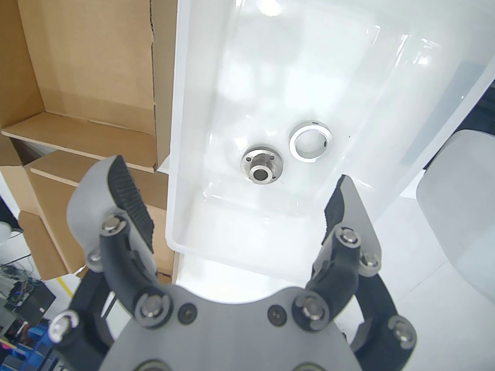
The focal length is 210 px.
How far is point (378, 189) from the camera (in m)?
0.22
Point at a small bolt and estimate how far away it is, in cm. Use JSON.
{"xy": [312, 310], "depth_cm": 5.6}
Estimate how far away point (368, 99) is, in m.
0.22
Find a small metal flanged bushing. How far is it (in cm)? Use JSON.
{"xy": [262, 164], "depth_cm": 26.8}
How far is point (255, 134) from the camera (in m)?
0.26
